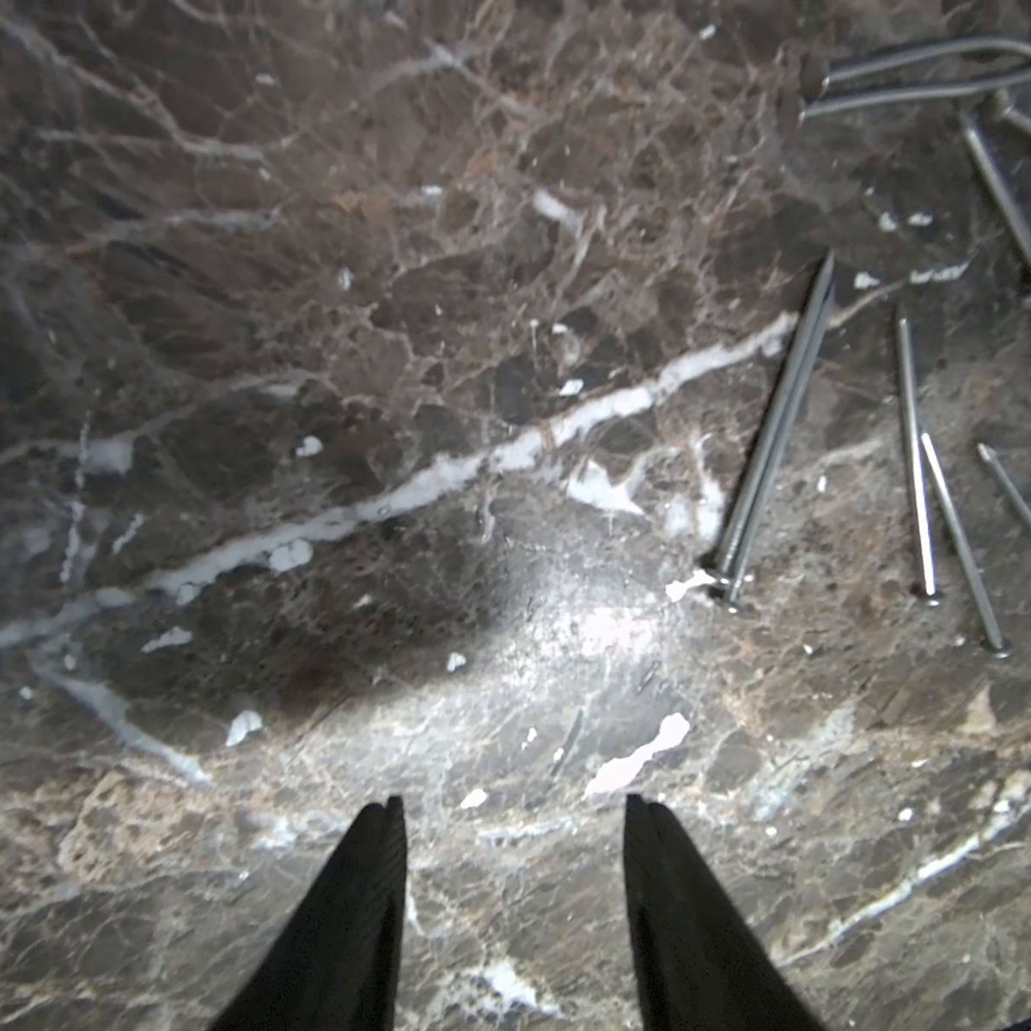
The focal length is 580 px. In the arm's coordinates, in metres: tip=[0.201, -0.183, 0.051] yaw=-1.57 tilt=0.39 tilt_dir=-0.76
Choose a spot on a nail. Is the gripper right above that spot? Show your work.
Nail: pixel (936, 470)
Spot straight below the gripper: (471, 703)
Error right in the picture ≈ 0.124 m
Error up in the picture ≈ 0.046 m
Picture right, in the arm's axes = (cos(yaw), sin(yaw)) = (cos(-1.57), sin(-1.57)) = (0.001, -1.000)
Picture up, in the arm's axes = (-sin(yaw), cos(yaw)) = (1.000, 0.001)
Move = error right · picture right + error up · picture up = 0.124 · (0.001, -1.000) + 0.046 · (1.000, 0.001) = (0.046, -0.124) m
Goal = tip + move = (0.201, -0.183) + (0.046, -0.124) = (0.247, -0.307) m
Distance to move = √(0.046² + (-0.124)²) = 0.132 m
Lined up (within 0.02 m)? 0.132 ≥ 0.02, so no
